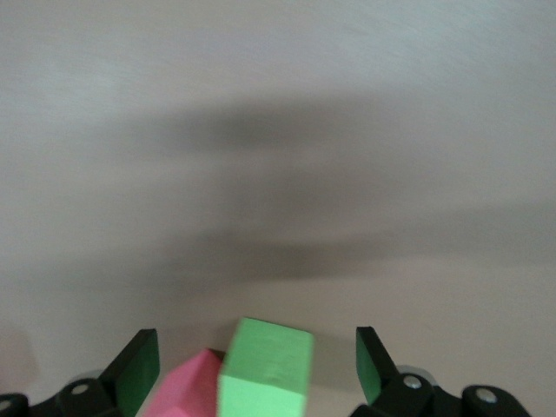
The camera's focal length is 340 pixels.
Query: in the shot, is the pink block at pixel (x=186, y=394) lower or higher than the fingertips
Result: lower
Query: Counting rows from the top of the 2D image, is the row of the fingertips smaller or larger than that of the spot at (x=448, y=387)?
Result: smaller
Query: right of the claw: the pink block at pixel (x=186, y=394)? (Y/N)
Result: N
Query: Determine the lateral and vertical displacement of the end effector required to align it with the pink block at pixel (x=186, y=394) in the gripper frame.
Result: 6.3 cm to the left; 9.8 cm down
